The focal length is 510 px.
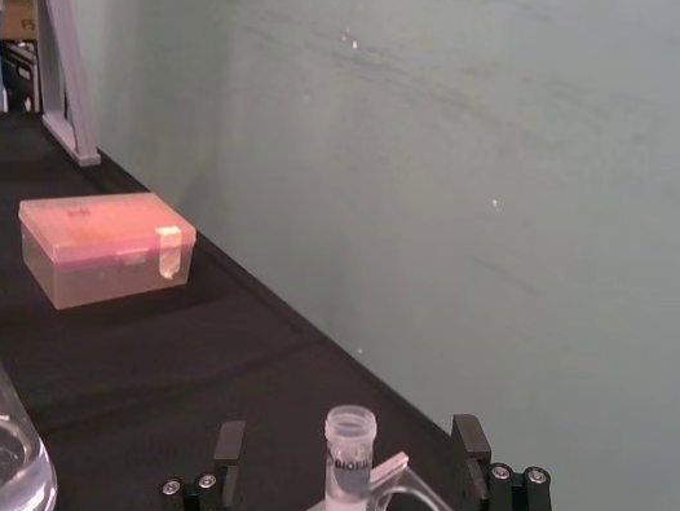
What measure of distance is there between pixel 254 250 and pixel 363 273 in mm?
296

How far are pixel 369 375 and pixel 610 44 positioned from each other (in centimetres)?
45.5

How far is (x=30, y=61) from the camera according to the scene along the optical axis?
1.411 m

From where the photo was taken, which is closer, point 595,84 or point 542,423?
point 595,84

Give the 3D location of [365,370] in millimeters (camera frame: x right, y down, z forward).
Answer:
(20, 92, 409)

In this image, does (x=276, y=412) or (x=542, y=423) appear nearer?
(x=276, y=412)

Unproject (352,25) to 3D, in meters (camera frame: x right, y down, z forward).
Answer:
(0.019, -0.358, 0.791)

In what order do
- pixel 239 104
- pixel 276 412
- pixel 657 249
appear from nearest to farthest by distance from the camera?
1. pixel 276 412
2. pixel 657 249
3. pixel 239 104

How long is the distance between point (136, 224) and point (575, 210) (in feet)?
1.630

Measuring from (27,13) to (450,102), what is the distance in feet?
4.475

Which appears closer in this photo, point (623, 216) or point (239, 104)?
point (623, 216)

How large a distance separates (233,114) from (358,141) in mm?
331

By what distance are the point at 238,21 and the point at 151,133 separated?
0.428 m

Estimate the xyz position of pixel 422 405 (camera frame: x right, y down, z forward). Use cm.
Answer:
(13.5, 24.8, 84.2)

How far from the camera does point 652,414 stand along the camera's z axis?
60.1 centimetres

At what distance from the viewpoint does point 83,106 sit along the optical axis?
0.600m

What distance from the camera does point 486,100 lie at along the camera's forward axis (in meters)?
0.670

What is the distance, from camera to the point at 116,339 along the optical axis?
369 mm

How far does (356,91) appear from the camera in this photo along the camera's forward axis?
0.809 metres

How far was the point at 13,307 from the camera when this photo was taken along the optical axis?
37.0 centimetres

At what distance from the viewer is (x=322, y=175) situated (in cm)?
88.9

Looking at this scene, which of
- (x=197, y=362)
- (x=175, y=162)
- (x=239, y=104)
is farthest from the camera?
(x=175, y=162)

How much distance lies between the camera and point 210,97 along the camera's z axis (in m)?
1.061
